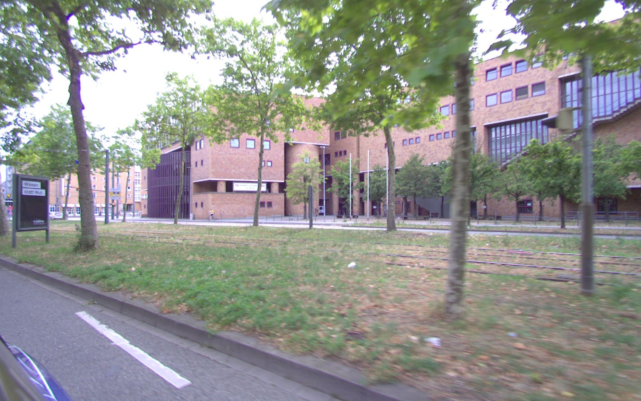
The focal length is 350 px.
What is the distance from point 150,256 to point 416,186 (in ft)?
115

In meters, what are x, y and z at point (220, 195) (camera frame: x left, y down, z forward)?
(15.64, -0.69, 53.76)

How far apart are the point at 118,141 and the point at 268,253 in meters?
33.5

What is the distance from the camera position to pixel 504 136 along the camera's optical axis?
4564cm

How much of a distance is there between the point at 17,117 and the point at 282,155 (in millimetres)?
42522

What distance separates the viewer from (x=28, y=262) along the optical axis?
8563 mm

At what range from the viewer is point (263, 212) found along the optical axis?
56.6 m

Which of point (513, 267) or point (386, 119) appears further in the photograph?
point (513, 267)

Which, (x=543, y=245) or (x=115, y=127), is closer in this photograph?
(x=543, y=245)

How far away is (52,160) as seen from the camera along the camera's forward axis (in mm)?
45537

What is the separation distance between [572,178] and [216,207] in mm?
44927

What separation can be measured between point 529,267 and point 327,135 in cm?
5560

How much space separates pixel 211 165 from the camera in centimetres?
5334

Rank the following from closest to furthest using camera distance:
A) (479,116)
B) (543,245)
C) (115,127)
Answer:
(479,116) → (543,245) → (115,127)

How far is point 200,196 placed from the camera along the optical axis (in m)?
55.5

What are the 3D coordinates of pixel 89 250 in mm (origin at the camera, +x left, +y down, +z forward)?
(6639, 1388, 9834)

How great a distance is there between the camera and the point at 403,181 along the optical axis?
41.6m

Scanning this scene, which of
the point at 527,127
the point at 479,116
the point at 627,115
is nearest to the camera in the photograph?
the point at 479,116

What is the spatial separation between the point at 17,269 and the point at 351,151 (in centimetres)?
5894

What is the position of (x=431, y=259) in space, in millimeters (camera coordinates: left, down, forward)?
(-2826, 1474, 8880)

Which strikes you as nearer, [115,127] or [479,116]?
[479,116]

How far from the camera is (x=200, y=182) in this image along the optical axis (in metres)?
55.8

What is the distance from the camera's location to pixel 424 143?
174 ft
